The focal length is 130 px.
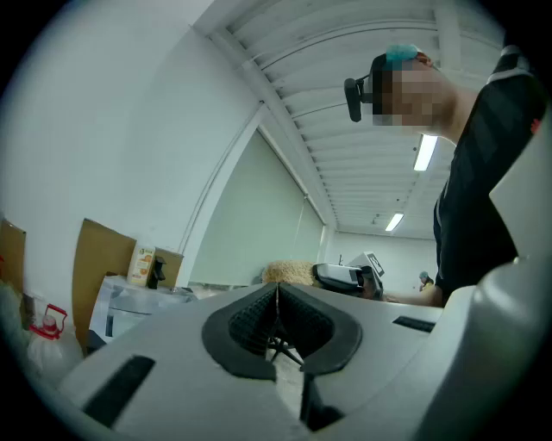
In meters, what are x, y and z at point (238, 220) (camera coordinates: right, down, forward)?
(-0.407, 0.011, 1.380)

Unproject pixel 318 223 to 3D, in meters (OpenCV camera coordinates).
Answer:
(1.260, 0.131, 3.708)

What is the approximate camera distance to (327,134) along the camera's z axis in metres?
1.708

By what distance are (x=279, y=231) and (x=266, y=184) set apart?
747mm

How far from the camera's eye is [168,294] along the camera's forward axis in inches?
19.88

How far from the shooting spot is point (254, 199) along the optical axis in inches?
61.79

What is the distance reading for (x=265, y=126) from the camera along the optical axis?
1.505m

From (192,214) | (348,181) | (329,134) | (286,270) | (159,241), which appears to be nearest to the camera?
(286,270)

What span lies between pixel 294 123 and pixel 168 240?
6.842 ft

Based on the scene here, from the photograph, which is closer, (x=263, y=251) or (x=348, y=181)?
(x=263, y=251)

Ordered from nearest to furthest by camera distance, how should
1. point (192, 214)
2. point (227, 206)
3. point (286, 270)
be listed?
point (286, 270), point (192, 214), point (227, 206)

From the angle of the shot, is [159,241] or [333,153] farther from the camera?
[333,153]

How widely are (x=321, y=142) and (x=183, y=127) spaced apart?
1.943 metres

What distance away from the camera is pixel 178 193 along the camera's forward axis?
70.2 centimetres

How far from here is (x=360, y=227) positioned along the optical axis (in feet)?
13.532

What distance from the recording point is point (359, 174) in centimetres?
221.2

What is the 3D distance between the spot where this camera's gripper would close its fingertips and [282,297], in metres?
0.017

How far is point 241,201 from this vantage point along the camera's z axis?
1417 millimetres

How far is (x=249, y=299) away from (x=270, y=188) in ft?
5.986

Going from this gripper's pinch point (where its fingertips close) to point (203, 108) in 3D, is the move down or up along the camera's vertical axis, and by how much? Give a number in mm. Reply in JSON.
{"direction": "up", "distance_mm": 911}

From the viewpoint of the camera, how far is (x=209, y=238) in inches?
43.18

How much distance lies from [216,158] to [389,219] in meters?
4.442

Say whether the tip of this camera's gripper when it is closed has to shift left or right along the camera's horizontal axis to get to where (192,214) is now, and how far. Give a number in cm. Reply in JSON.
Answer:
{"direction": "left", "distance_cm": 56.3}

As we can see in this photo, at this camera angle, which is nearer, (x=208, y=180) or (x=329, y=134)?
(x=208, y=180)

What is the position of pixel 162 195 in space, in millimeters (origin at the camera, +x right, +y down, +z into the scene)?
(-669, -137, 618)

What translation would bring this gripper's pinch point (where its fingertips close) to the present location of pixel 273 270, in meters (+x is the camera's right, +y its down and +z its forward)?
(-0.011, 0.013, 0.051)

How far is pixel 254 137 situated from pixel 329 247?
3.920 meters
